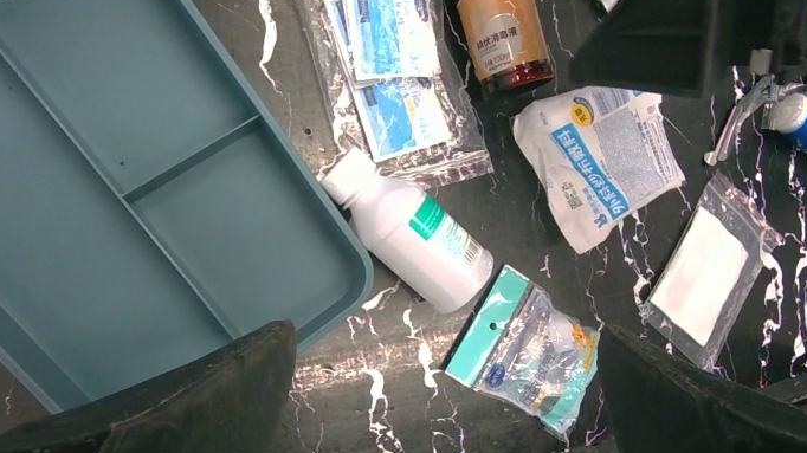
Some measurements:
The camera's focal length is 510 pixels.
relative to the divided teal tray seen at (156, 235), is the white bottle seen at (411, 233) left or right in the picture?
right
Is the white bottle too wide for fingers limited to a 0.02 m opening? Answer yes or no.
yes
